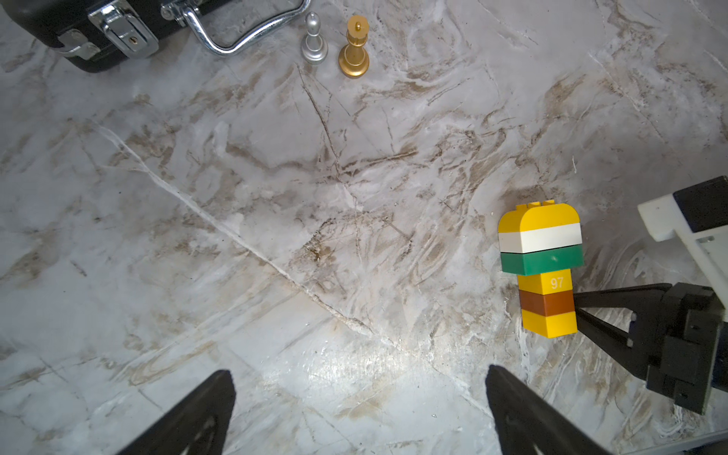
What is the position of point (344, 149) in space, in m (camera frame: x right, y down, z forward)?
(-0.015, -0.080, 0.249)

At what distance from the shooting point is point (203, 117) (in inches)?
9.17

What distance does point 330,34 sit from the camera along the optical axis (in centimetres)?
24.9

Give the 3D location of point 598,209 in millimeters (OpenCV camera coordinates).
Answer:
(267, -29, 285)

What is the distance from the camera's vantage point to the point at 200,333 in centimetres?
23.1

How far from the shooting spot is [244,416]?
235 millimetres

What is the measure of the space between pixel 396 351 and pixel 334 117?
0.731 ft

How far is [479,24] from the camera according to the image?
10.59 inches

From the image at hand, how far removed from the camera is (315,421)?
0.24 metres

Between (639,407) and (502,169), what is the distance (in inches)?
11.74

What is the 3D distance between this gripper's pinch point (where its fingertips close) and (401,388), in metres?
0.19

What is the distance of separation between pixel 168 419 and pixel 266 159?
0.680ft

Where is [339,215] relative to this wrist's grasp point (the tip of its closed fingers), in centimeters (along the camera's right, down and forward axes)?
(-2.0, -6.9, 15.2)

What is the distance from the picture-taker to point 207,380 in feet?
0.28

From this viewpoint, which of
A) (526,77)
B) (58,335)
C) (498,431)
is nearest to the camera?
(498,431)

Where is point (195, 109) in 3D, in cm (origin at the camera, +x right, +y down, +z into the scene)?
(-14.9, -10.9, 23.2)

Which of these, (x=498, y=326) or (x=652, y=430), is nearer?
(x=498, y=326)

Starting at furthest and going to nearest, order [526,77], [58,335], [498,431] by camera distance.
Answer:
1. [526,77]
2. [58,335]
3. [498,431]

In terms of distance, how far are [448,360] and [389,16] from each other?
33.0cm

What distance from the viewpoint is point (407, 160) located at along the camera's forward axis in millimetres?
257

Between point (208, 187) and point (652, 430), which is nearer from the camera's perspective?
point (208, 187)

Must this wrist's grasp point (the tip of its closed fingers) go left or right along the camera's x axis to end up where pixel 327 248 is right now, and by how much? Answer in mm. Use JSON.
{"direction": "left", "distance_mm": 31}

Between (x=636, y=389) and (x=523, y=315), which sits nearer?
(x=523, y=315)

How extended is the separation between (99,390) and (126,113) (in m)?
0.23

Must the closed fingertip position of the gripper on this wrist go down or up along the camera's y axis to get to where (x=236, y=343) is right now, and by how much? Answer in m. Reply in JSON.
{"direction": "down", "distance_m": 0.041}

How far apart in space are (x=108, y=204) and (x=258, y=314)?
0.16 m

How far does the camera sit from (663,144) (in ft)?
0.97
